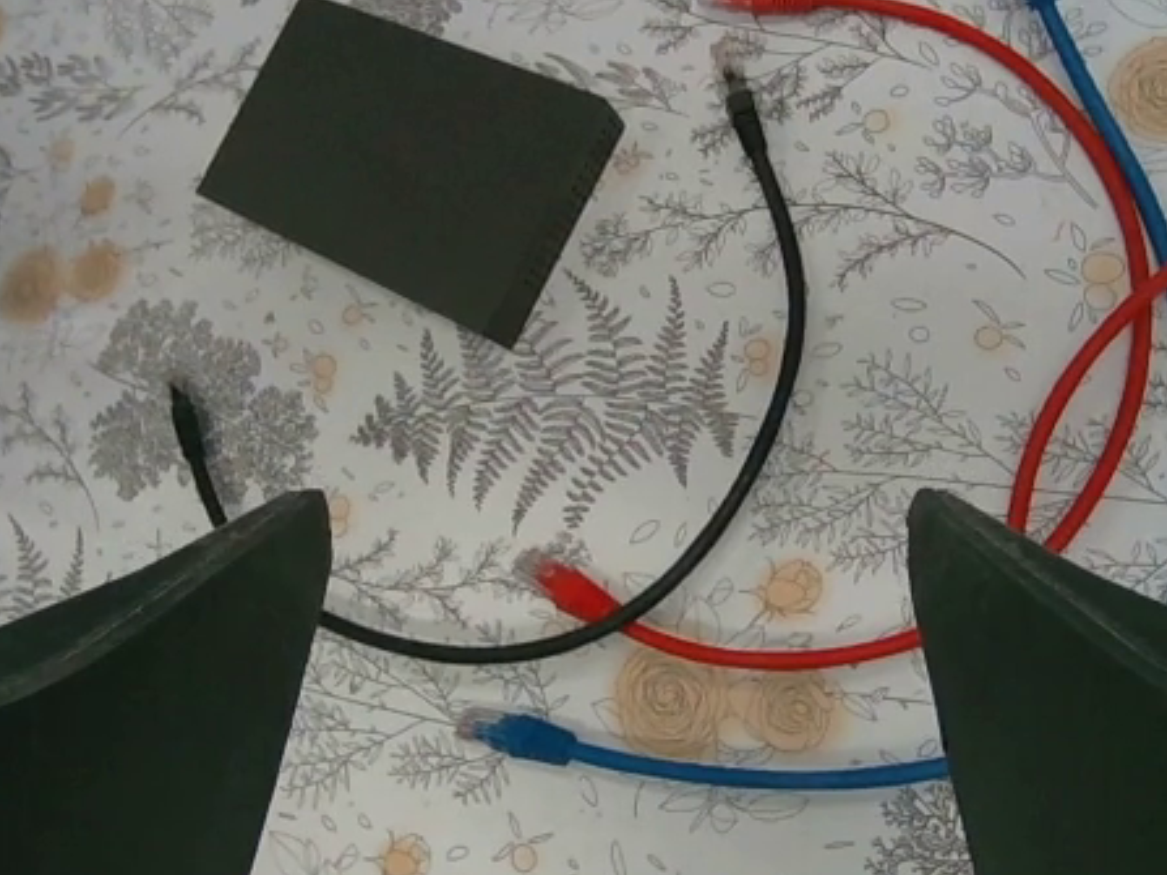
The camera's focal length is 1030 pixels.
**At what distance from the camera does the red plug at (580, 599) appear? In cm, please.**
36.0 cm

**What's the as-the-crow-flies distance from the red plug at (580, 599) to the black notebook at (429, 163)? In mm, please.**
177 mm

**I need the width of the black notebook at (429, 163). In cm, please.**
9.7 cm

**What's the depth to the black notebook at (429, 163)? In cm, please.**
40.0 cm

